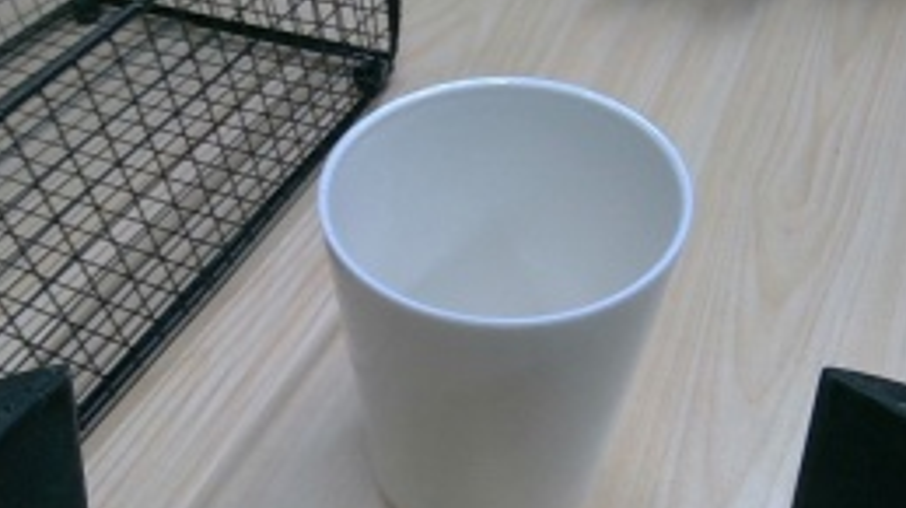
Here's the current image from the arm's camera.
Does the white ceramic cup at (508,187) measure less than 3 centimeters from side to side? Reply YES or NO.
NO
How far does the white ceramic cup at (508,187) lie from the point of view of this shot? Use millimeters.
I'd say 188 millimeters.
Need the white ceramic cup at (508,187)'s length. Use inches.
Roughly 4.3 inches.
